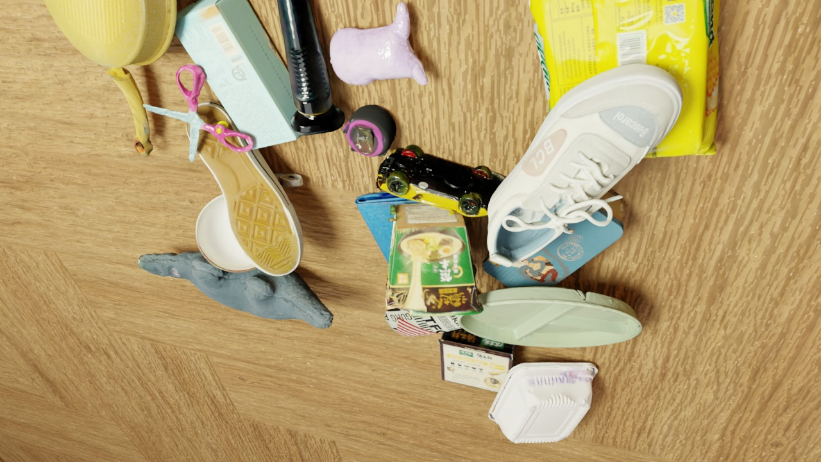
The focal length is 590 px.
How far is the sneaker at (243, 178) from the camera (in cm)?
77.6
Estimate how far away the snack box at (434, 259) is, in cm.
69.8
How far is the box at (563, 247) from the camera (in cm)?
68.9
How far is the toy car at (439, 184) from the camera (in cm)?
68.4
